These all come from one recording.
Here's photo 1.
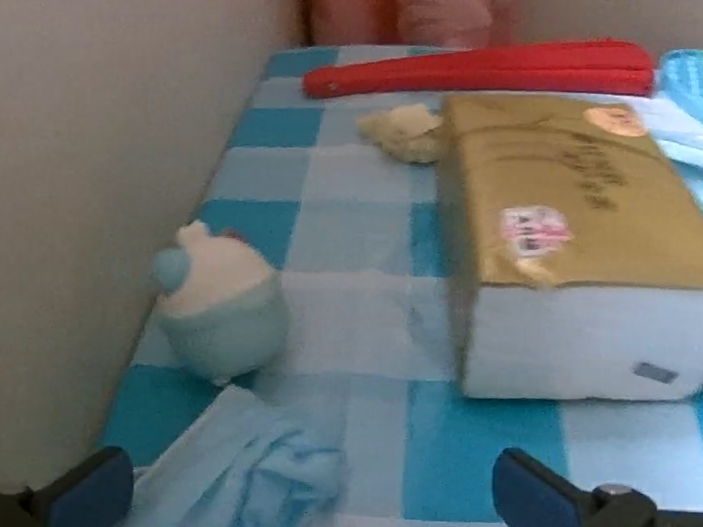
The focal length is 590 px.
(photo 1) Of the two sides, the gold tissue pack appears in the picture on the right.
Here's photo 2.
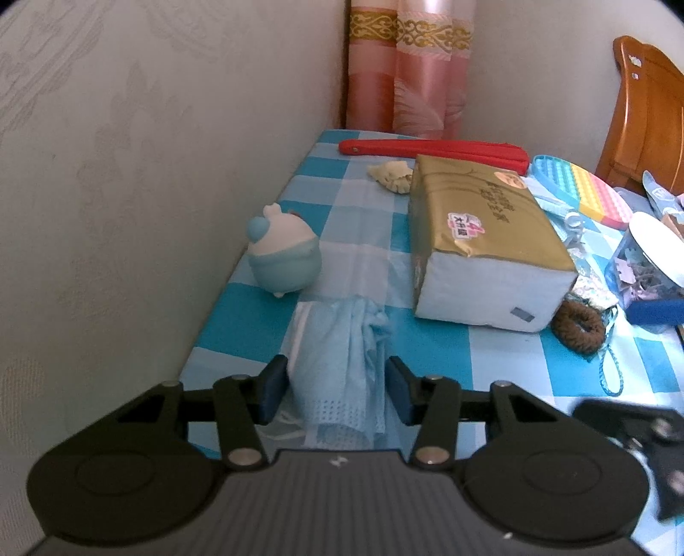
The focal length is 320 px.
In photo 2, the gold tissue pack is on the right.
